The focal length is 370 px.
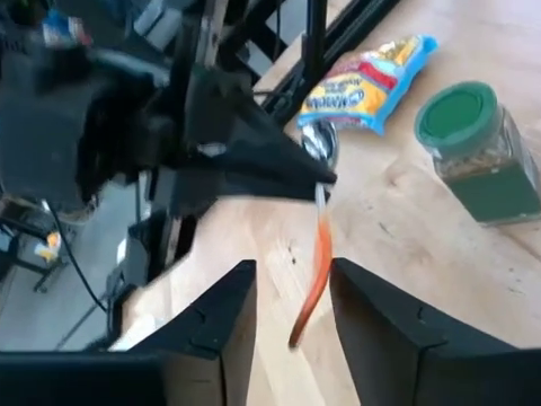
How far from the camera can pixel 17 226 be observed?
398.7cm

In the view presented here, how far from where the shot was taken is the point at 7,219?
390.0cm

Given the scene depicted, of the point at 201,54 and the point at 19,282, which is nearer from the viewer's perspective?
the point at 201,54

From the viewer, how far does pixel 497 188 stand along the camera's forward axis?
22.9 centimetres

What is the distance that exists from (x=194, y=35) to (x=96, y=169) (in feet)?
0.241

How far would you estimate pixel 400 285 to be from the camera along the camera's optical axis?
299 mm

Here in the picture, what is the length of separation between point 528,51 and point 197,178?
316mm

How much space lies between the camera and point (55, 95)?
0.127 m

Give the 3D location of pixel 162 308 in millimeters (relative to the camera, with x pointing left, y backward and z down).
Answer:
(160, -535, 157)

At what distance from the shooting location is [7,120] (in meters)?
0.125

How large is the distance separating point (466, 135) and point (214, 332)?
0.614ft

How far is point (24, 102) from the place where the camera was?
124 millimetres

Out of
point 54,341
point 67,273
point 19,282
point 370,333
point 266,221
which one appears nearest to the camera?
point 370,333

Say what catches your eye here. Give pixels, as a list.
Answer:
- orange-handled utensil (321, 262)

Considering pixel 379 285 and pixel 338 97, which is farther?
pixel 338 97

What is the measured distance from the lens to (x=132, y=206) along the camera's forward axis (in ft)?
10.770

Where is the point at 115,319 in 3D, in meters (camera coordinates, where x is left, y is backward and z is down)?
(0.259, -0.597, 0.195)

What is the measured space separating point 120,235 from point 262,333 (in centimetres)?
309.8
